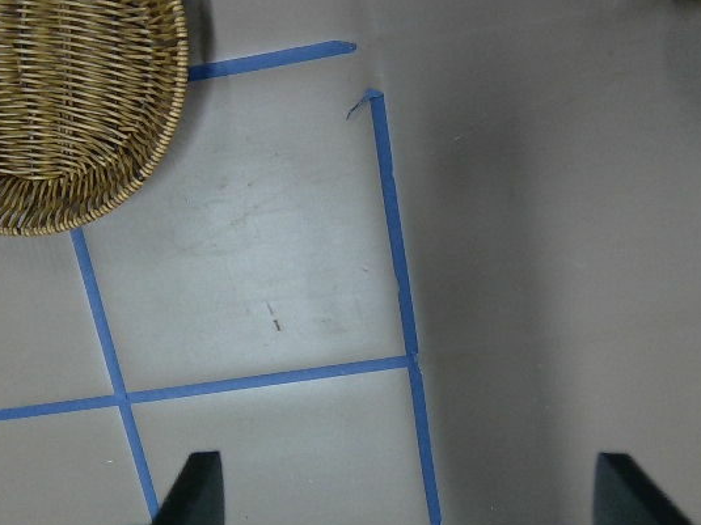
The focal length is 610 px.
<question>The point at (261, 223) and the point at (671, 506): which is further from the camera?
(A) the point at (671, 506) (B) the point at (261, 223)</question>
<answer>B</answer>
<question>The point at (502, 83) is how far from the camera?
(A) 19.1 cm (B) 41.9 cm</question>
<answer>B</answer>
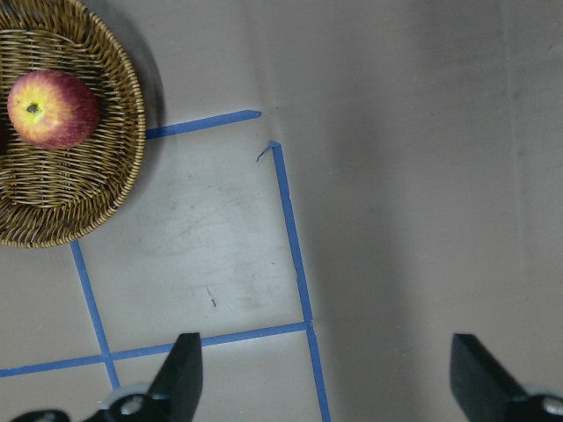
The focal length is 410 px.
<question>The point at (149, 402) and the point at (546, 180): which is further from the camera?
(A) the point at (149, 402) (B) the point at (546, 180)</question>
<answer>B</answer>
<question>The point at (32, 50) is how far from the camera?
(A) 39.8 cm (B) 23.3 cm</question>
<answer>A</answer>
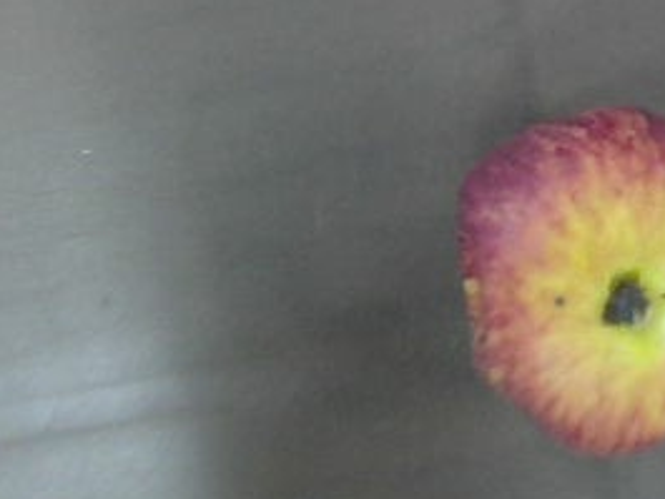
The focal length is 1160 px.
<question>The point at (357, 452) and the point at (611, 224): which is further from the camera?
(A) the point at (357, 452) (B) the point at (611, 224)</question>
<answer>A</answer>
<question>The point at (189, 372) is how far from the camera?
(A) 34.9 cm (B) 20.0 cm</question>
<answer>A</answer>
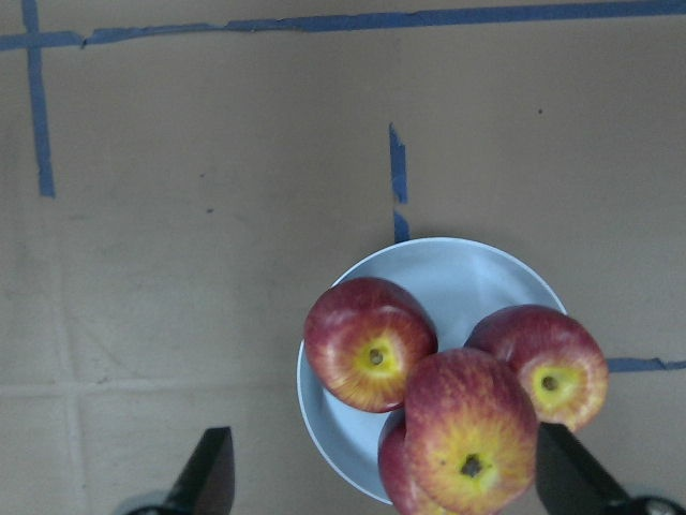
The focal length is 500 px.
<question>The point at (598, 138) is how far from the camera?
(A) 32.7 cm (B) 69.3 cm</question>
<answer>A</answer>
